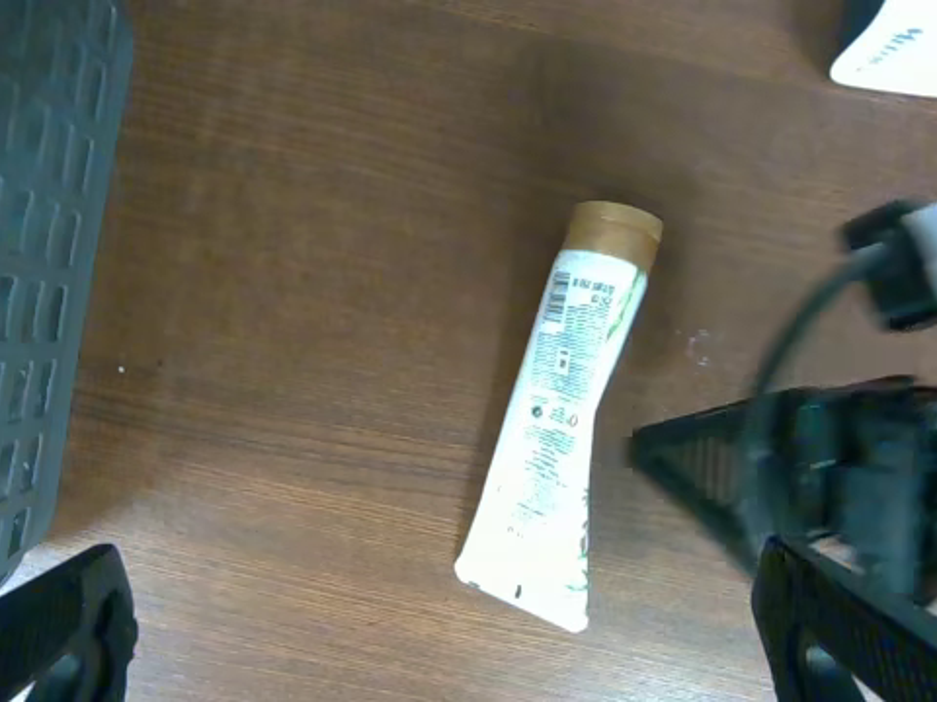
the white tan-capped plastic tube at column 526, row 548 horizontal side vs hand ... right
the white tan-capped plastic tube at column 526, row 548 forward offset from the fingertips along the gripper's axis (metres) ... 0.18
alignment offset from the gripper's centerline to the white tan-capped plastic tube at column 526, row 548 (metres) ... right by 0.04, then down by 0.16
